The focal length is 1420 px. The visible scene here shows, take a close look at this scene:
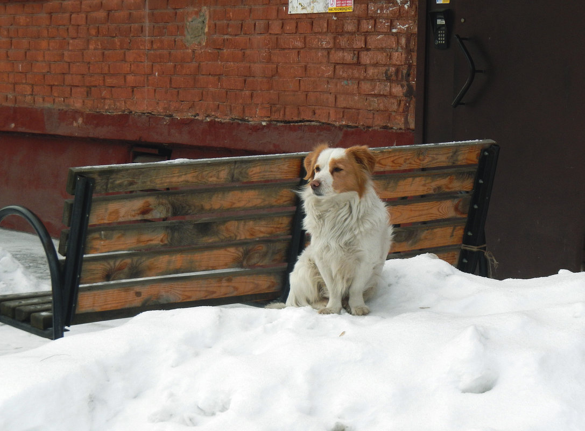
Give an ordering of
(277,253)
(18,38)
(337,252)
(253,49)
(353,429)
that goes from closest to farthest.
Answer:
(353,429)
(337,252)
(277,253)
(253,49)
(18,38)

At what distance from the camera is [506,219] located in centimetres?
1088

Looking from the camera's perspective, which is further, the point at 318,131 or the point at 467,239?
the point at 318,131

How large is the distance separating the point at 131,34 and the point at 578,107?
21.7 ft

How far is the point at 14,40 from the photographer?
1720 centimetres

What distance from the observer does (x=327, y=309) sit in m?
7.10

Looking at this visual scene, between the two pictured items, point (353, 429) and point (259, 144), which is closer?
point (353, 429)

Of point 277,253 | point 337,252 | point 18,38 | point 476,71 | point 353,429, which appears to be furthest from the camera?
point 18,38

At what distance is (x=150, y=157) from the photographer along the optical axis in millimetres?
15562

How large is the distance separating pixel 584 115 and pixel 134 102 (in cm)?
662

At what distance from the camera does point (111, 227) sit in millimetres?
7023

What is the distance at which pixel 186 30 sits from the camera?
1432cm

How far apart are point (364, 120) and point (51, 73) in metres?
5.76

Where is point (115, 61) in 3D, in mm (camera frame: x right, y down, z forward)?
(-1923, -1682, 15422)

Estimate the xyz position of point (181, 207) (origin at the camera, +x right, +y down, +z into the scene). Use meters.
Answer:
(-0.58, -0.04, 7.46)

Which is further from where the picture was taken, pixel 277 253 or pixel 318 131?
pixel 318 131

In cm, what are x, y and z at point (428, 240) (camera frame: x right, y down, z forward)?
(87, 16, 904)

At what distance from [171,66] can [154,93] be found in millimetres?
454

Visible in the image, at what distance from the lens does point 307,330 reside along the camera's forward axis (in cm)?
623

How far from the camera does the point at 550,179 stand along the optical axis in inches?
403

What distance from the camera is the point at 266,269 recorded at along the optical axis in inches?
328

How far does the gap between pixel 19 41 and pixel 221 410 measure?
1285 cm

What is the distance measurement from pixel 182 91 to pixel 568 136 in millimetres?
5494
